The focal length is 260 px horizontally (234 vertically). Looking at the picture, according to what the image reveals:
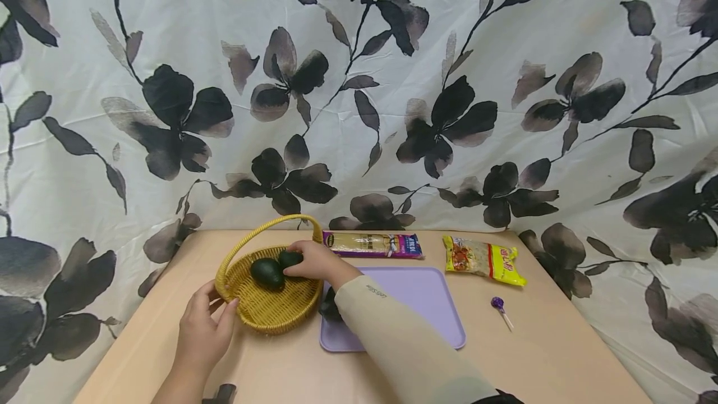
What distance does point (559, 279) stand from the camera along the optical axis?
0.696 metres

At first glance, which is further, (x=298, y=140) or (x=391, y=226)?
(x=391, y=226)

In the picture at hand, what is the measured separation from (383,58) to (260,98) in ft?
0.821

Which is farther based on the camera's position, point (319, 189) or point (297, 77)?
point (319, 189)

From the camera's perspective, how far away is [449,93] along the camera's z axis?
55.9 cm

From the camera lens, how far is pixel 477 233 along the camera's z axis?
854 mm

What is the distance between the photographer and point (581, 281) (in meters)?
0.629

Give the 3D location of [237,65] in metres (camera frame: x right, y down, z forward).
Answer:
(-0.235, -0.292, 0.504)

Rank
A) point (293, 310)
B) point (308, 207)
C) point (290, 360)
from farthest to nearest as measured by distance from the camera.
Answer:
point (308, 207)
point (293, 310)
point (290, 360)

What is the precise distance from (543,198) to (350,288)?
0.567 meters

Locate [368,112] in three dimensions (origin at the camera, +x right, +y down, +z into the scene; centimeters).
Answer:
(1.7, -21.2, 56.0)

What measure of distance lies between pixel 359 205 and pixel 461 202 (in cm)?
29.4

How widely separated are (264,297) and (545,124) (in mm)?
778

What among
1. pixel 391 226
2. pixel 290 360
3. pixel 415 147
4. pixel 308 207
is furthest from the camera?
pixel 391 226

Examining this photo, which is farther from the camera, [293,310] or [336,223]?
[336,223]

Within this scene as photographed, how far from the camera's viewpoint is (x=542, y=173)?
2.128ft

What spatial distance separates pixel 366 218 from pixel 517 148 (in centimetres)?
44.8

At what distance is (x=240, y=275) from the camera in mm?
611

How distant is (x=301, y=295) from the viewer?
1.998ft

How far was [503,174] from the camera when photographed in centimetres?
70.0

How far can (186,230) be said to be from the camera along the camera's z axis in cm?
73.7

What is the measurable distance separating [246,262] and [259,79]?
1.441 feet

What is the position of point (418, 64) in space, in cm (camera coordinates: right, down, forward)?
(11.0, -29.2, 50.1)
